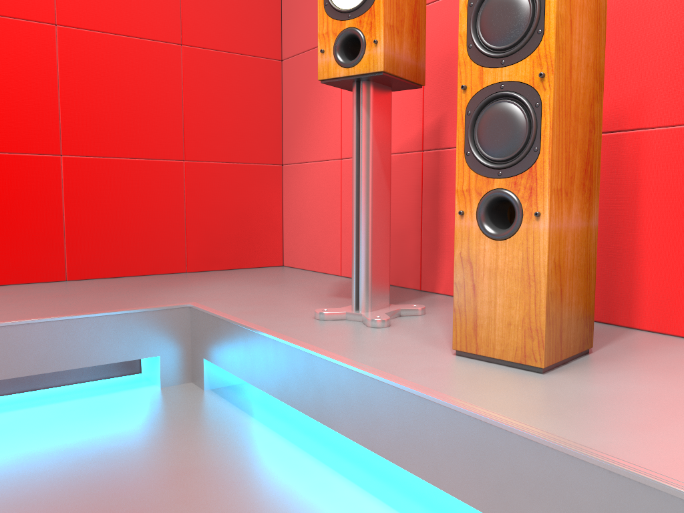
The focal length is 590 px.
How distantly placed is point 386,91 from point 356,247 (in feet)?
1.43

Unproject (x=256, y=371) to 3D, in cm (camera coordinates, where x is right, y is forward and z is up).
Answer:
(-22, 150, -29)

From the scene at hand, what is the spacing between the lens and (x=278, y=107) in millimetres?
2877

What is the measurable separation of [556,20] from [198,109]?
1911 millimetres

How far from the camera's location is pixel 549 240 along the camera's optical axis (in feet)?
3.56

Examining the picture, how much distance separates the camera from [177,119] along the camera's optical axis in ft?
8.51

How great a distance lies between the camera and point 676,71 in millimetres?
1389

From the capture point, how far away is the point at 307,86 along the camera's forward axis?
2692mm

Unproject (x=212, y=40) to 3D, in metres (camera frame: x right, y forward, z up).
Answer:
(-0.58, 2.66, 0.97)

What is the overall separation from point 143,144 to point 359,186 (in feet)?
4.30

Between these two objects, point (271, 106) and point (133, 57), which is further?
point (271, 106)

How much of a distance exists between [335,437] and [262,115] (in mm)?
1818

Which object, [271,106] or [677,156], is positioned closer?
[677,156]

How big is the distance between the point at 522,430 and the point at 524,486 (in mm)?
80

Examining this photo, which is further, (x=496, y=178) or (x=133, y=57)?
(x=133, y=57)

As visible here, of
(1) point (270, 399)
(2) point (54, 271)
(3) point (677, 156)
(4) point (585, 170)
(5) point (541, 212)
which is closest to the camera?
(5) point (541, 212)

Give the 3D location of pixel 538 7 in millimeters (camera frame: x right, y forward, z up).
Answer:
(353, 1062, 447)

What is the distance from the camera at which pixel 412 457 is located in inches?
40.4

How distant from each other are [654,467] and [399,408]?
1.41 feet

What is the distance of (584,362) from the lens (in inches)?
47.0

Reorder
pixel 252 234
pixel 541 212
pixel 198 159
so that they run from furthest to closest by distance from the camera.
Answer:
pixel 252 234 → pixel 198 159 → pixel 541 212

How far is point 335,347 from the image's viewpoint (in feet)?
4.31

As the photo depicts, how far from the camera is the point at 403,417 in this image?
1.04 meters
